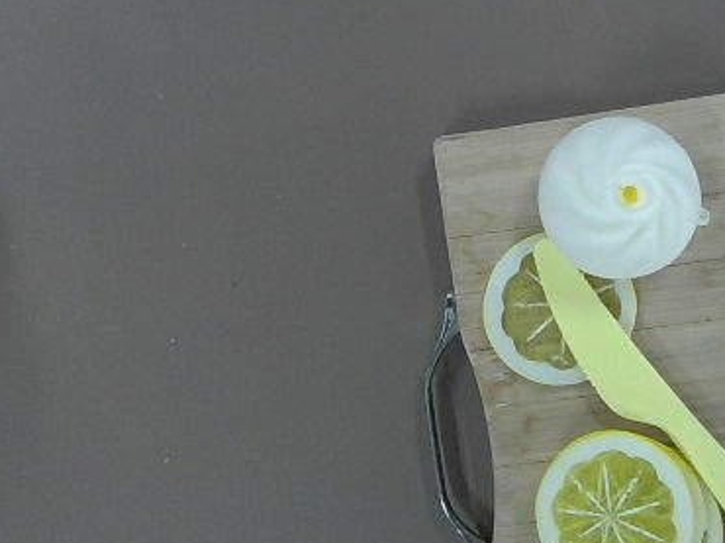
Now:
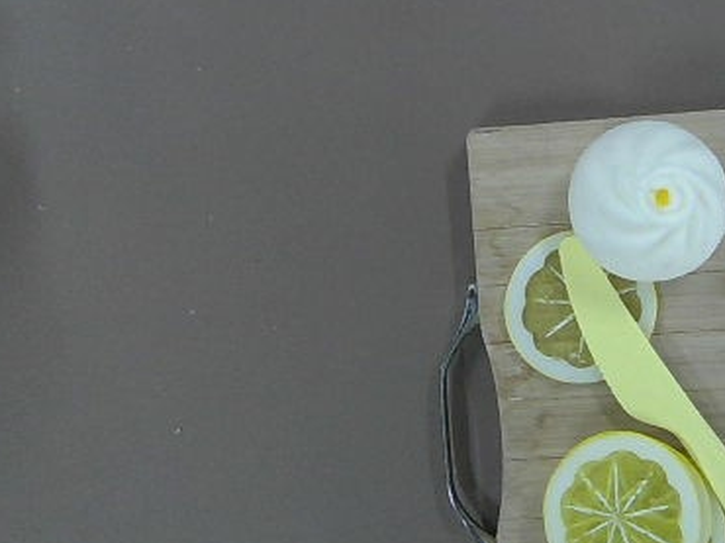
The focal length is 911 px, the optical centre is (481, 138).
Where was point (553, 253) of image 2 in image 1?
[528, 257]
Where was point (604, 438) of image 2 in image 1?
[591, 438]
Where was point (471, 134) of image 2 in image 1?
[437, 142]
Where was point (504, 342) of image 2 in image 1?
[485, 349]
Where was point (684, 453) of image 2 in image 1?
[673, 448]
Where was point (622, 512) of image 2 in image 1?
[614, 511]
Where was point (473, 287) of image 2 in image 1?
[450, 296]
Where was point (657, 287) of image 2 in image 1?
[635, 283]
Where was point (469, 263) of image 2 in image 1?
[445, 272]
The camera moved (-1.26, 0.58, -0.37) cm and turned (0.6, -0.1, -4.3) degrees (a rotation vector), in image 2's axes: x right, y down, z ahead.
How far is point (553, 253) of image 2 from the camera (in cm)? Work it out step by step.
Match in image 1: (528, 257)
Lens distortion: small
With the camera's turn undone = (528, 257) rotated by (-0.6, 0.1, 4.3) degrees = (520, 270)
Disparity in x = 520 - 553 = -33 px
Pixels from centre = 520 - 481 = 39 px
Depth = (focal length × move right - pixels from centre × move ahead) / disparity = (911 × (-1.26) - 39 × (-0.37)) / (-33) = (-1147.86 - (-14.43)) / (-33) = -1133.43 / (-33) = 34.3 cm
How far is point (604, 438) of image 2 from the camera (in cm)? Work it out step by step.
Match in image 1: (591, 438)
Lens distortion: small
With the camera's turn undone = (591, 438) rotated by (-0.6, 0.1, 4.3) degrees = (570, 456)
Disparity in x = 570 - 604 = -34 px
Pixels from centre = 570 - 481 = 89 px
Depth = (focal length × move right - pixels from centre × move ahead) / disparity = (911 × (-1.26) - 89 × (-0.37)) / (-34) = (-1147.86 - (-32.93)) / (-34) = -1114.93 / (-34) = 32.8 cm
